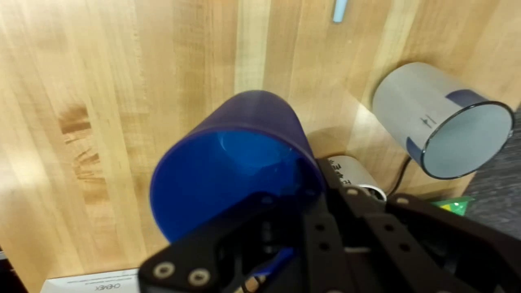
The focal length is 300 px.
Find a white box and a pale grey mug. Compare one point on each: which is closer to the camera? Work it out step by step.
White box: pixel (94, 280), depth ≈ 40.7 cm
Pale grey mug: pixel (427, 106), depth ≈ 23.7 cm
Comparison: 23.7 < 40.7
Closer to the camera: pale grey mug
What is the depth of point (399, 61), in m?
0.29
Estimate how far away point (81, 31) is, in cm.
23.4
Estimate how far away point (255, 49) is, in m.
0.26
